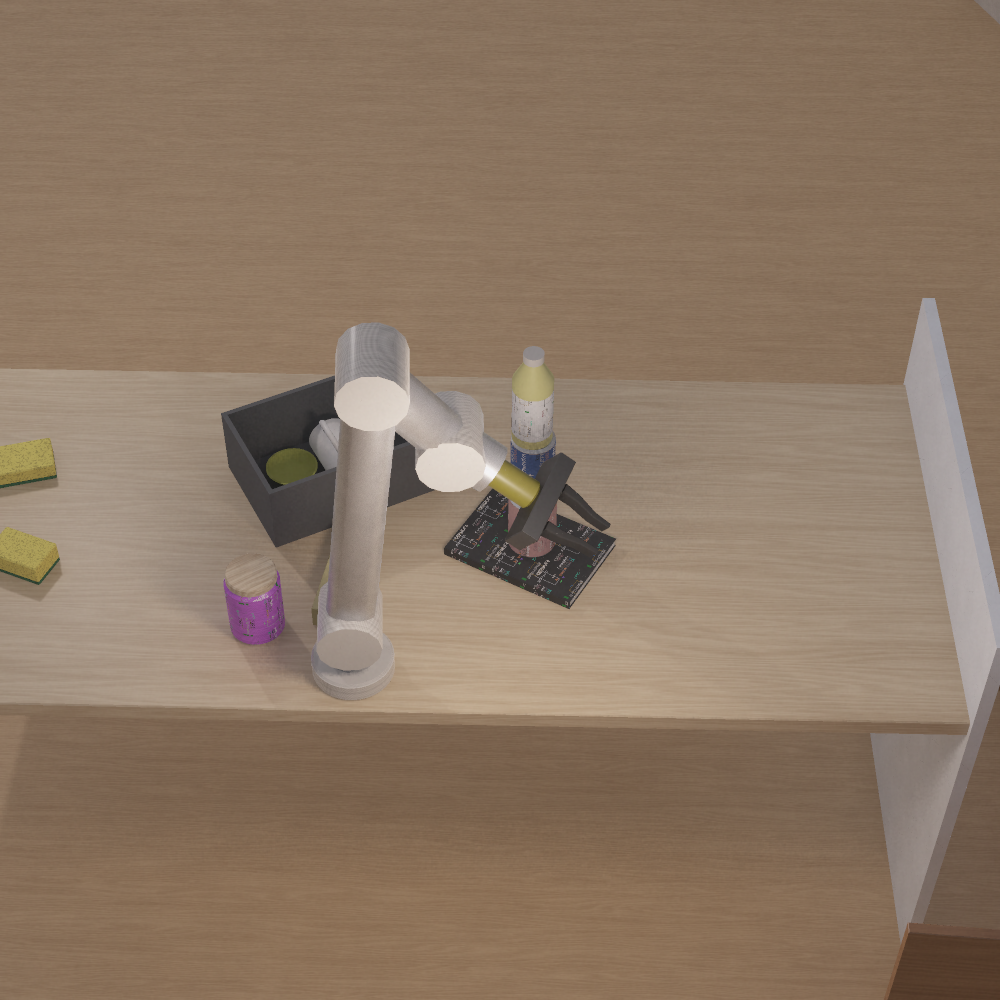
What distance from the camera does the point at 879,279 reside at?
169.12 inches

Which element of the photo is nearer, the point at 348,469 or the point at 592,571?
the point at 348,469

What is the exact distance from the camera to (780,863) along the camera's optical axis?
10.474 ft

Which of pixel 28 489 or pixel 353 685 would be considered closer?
pixel 353 685

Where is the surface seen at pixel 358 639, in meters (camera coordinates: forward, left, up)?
(2.575, 0.198, -0.195)

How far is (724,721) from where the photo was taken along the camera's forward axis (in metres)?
2.647

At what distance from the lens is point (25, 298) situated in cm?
423.5

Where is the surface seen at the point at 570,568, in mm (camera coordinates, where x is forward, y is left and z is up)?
(2818, -108, -105)

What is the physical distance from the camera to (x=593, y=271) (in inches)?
169.75

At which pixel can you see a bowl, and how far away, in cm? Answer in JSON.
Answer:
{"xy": [291, 465], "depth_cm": 298.3}

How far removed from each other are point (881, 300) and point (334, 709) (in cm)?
209.1

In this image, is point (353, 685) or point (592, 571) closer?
point (353, 685)

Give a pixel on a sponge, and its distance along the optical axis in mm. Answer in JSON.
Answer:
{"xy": [26, 555], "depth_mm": 2804}

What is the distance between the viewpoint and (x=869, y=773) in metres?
3.325

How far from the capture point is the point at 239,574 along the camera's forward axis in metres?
2.665

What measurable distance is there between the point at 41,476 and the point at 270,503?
42.4cm

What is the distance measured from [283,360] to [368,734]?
105.5cm

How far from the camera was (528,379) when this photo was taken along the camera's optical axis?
8.468 feet

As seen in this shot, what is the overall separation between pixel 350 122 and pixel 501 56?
49.6cm
